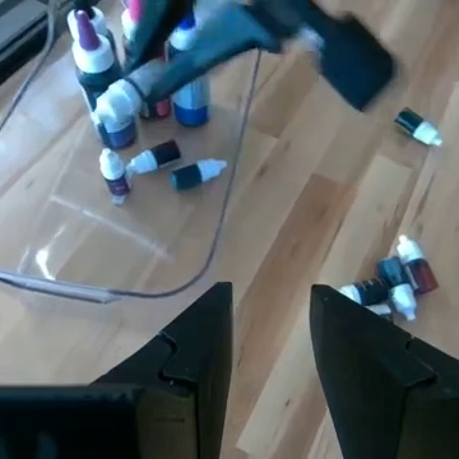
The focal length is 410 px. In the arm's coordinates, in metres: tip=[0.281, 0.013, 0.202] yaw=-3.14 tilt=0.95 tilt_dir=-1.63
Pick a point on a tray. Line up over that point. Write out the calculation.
Tray: pixel (22, 273)
Spot straight below the gripper: (231, 428)
Offset right in the image ≈ -0.165 m
Offset up in the image ≈ 0.108 m
Image right, in the arm's axes = (cos(yaw), sin(yaw)) = (cos(-3.14), sin(-3.14)) = (-1.000, -0.002)
Image up, in the arm's axes = (-sin(yaw), cos(yaw)) = (0.002, -1.000)
Move = offset right × image right + offset up × image up = -0.165 × (-1.000, -0.002) + 0.108 × (0.002, -1.000) = (0.165, -0.108) m
Target = tip + move = (0.281, 0.013) + (0.165, -0.108) = (0.446, -0.095) m
Length of the move = √(0.165² + (-0.108)²) = 0.197 m
Lined up to begin with (within 0.02 m)? 0.197 ≥ 0.02, so no
